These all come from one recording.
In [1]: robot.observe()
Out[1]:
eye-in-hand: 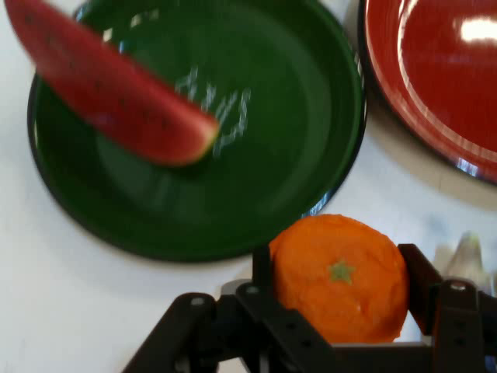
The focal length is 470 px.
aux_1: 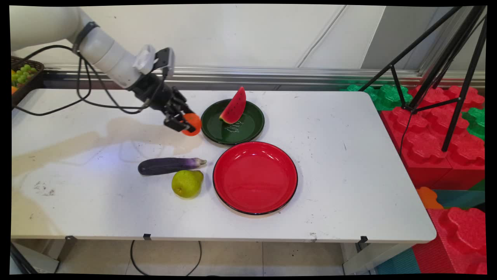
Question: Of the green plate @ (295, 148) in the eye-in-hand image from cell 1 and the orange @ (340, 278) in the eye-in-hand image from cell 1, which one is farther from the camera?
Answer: the green plate

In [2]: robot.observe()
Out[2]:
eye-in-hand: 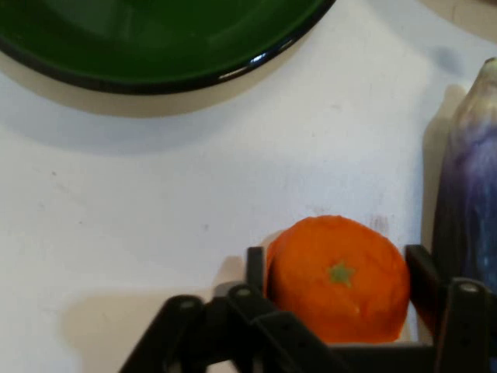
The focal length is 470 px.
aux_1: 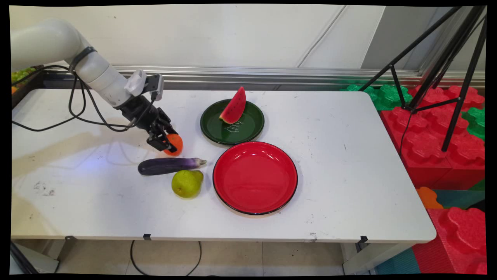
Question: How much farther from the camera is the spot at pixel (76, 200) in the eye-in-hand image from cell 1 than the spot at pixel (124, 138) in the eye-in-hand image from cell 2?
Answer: 6.7 cm

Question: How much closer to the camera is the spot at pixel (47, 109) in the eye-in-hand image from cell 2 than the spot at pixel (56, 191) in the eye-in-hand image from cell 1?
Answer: 6.4 cm

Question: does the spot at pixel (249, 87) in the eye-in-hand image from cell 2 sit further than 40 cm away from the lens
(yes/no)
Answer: no

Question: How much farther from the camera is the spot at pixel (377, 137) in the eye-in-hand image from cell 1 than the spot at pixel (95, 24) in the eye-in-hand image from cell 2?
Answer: 8.3 cm

